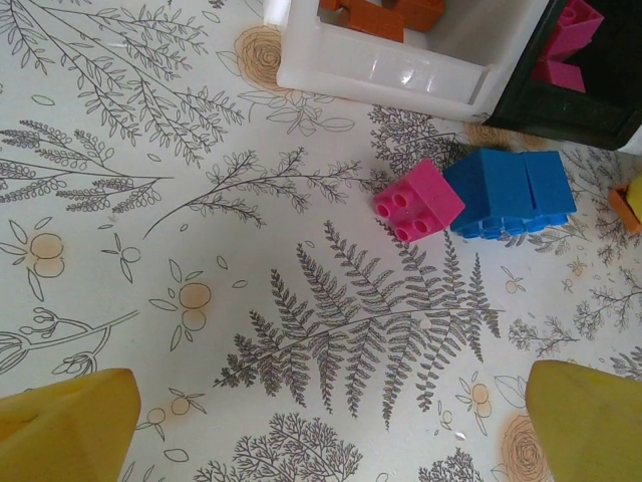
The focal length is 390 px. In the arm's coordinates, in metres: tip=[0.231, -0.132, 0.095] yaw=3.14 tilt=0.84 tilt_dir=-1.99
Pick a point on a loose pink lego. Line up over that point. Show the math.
Loose pink lego: pixel (418, 199)
Spot straight below the gripper: (252, 374)
Offset right in the picture ~ 0.068 m
Offset up in the picture ~ 0.078 m
Picture right, in the arm's axes = (cos(yaw), sin(yaw)) = (cos(3.14), sin(3.14)) = (-1.000, 0.002)
Picture up, in the arm's axes = (-sin(yaw), cos(yaw)) = (-0.002, -1.000)
Move = offset right * picture right + offset up * picture up = 0.068 * (-1.000, 0.002) + 0.078 * (-0.002, -1.000) = (-0.068, -0.078) m
Target = tip + move = (0.231, -0.132) + (-0.068, -0.078) = (0.163, -0.210) m
Distance to move = sqrt((-0.068)**2 + (-0.078)**2) = 0.103 m
Lined up before moving (within 0.02 m)? 0.103 >= 0.02, so no
